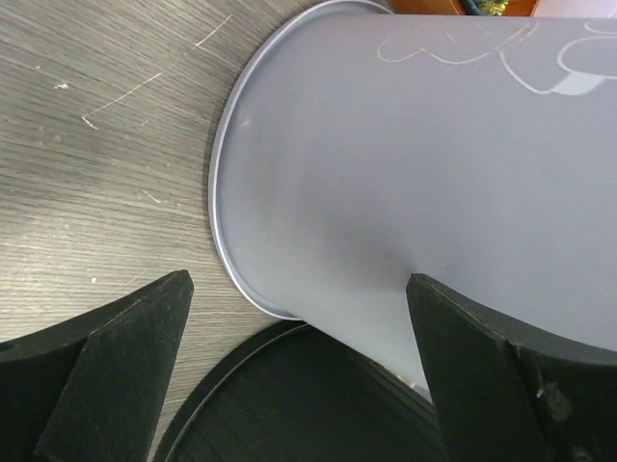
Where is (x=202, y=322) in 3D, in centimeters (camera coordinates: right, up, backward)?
(-6.9, -6.0, -26.0)

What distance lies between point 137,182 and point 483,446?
0.188 metres

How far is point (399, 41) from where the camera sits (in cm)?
16.4

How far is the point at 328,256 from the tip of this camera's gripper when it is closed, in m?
0.032

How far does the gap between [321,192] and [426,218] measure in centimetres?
5.1

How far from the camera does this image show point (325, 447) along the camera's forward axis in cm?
23.9

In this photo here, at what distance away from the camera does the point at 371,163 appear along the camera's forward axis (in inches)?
6.11

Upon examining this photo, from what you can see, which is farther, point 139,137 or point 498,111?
point 139,137

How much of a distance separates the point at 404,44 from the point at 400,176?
61mm

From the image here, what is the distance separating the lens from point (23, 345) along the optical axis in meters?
0.076

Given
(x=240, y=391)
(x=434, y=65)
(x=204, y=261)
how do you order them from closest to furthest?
(x=434, y=65)
(x=204, y=261)
(x=240, y=391)

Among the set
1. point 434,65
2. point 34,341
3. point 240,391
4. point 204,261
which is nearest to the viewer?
point 34,341

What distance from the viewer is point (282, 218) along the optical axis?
0.193 m

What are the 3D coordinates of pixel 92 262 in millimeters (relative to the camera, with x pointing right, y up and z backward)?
(-110, -14, -196)

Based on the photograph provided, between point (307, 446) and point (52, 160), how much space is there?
0.710ft

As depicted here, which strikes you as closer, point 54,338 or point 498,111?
point 54,338

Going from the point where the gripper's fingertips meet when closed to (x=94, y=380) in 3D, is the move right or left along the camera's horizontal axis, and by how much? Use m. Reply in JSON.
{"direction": "left", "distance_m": 0.044}

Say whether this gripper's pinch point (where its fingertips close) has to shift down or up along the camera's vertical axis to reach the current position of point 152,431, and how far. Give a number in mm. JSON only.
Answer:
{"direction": "down", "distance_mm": 43}

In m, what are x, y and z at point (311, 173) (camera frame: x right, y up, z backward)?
(0.004, 0.029, -0.176)

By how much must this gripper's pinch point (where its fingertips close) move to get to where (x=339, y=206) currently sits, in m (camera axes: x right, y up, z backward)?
(0.018, 0.031, -0.017)

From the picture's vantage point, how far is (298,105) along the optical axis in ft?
0.610

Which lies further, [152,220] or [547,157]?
[152,220]

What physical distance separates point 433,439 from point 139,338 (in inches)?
8.92

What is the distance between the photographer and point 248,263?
23.2cm

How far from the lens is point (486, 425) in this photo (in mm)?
86

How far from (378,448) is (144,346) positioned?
0.633ft

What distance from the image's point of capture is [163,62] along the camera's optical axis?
189 millimetres
